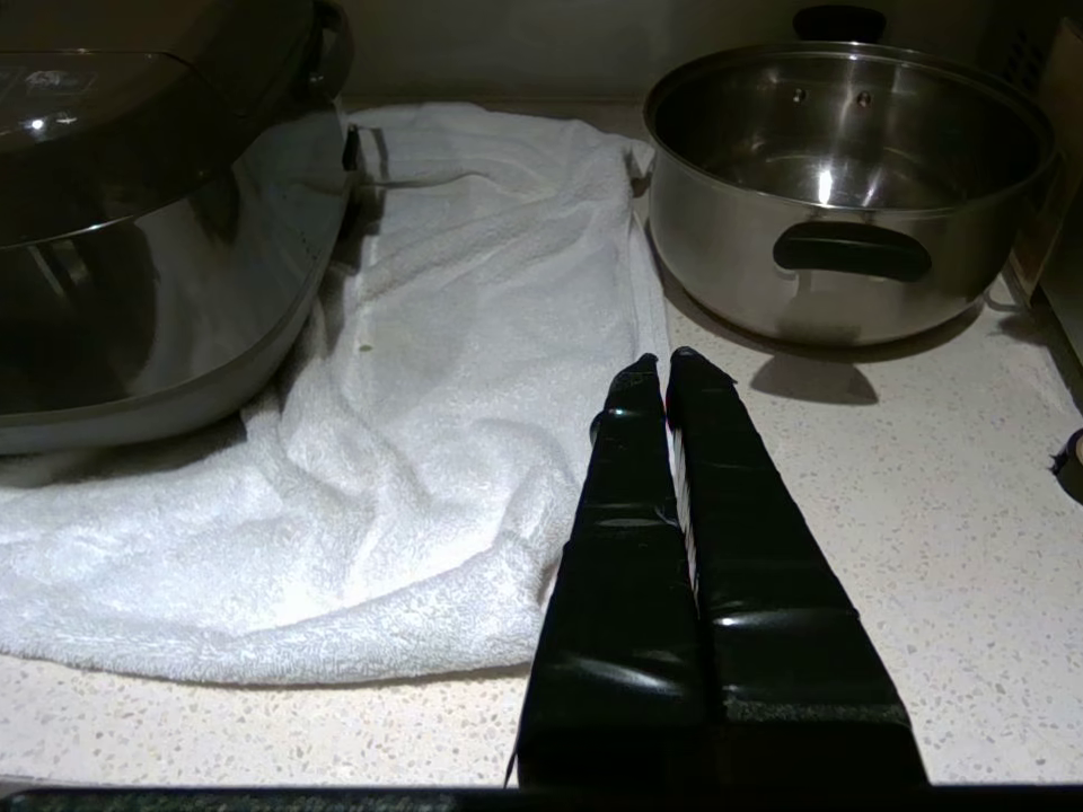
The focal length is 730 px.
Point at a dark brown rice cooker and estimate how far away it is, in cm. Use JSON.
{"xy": [94, 204], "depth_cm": 29.1}
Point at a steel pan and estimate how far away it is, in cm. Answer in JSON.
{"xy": [848, 179], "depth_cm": 56.2}
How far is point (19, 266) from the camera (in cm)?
29.1
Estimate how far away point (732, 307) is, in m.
0.463
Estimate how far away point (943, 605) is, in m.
0.353
